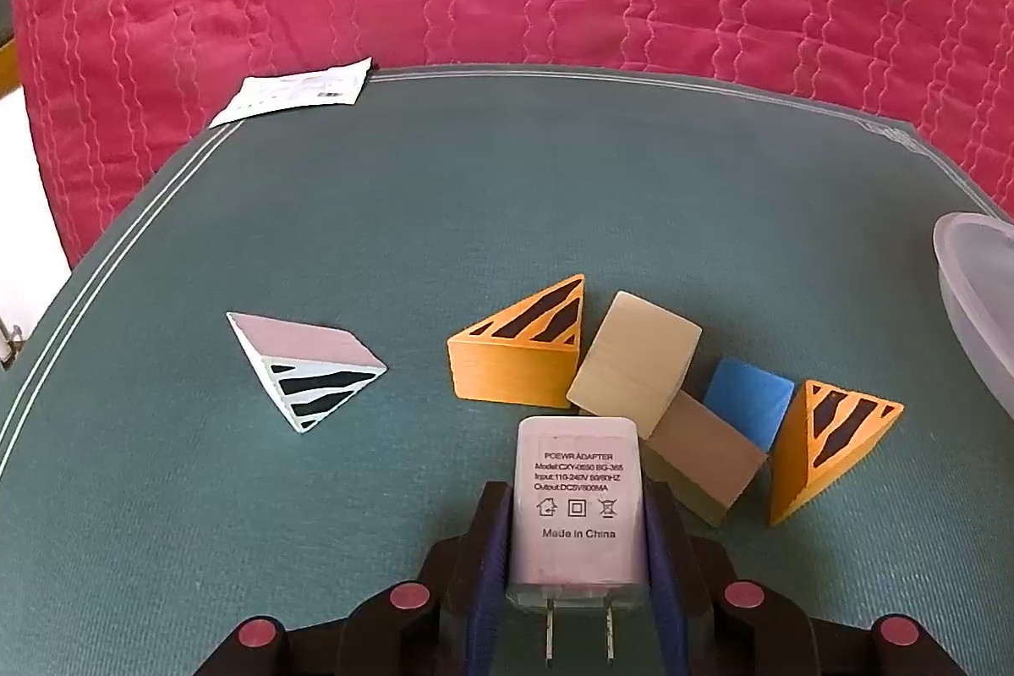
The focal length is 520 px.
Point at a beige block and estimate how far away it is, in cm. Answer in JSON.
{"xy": [632, 370], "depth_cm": 16.1}
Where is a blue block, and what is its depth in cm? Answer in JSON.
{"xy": [749, 398], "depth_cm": 17.6}
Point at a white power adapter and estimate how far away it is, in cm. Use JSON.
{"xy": [580, 485], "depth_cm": 11.3}
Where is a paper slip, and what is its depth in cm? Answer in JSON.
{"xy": [336, 84], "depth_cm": 39.4}
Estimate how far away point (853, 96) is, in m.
0.501
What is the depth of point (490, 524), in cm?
10.1
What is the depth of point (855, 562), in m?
0.148
